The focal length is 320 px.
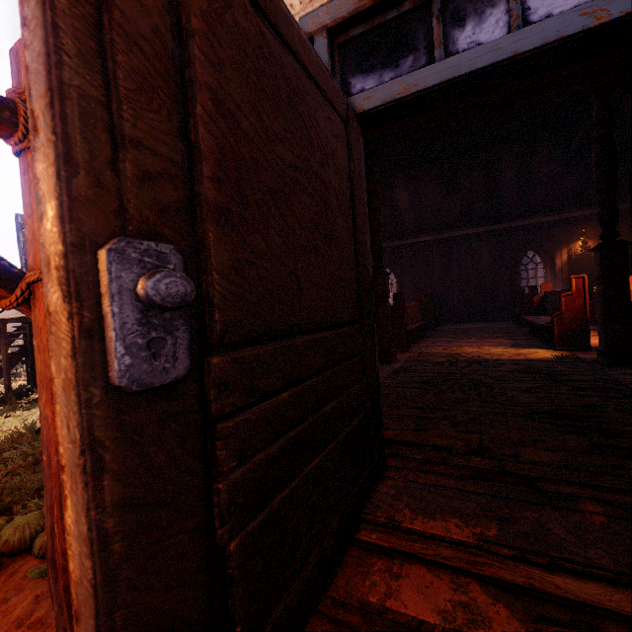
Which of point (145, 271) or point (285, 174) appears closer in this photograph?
point (145, 271)

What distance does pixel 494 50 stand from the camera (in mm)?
1547

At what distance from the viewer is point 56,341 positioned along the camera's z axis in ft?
1.74

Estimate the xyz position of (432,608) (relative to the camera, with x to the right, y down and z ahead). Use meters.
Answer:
(0.45, 1.13, 1.22)

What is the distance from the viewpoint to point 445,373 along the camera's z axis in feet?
14.5

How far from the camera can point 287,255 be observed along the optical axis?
3.57ft

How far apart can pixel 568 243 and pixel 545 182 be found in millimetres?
2603

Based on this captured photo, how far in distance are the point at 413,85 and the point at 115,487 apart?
2.14m

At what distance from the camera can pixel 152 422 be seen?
61 centimetres

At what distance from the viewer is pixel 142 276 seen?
58cm

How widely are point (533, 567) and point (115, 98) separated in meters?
1.96

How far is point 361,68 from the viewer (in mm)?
4363

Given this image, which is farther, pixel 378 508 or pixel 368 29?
pixel 368 29

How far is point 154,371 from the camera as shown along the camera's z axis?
0.59 m

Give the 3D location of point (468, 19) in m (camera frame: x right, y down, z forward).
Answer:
(1.79, -3.49, 3.72)

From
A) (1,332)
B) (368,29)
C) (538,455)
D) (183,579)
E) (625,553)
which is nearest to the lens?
(183,579)

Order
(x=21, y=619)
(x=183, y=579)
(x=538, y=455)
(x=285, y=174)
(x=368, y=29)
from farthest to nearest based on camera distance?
1. (x=21, y=619)
2. (x=538, y=455)
3. (x=368, y=29)
4. (x=285, y=174)
5. (x=183, y=579)

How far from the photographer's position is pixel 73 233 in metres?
0.51

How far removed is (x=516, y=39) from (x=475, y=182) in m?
13.1

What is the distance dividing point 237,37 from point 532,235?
608 inches

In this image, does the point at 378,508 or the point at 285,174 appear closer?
the point at 285,174

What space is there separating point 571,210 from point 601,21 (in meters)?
14.5

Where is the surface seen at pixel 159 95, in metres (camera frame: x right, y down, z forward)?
(-0.33, -0.47, 0.67)
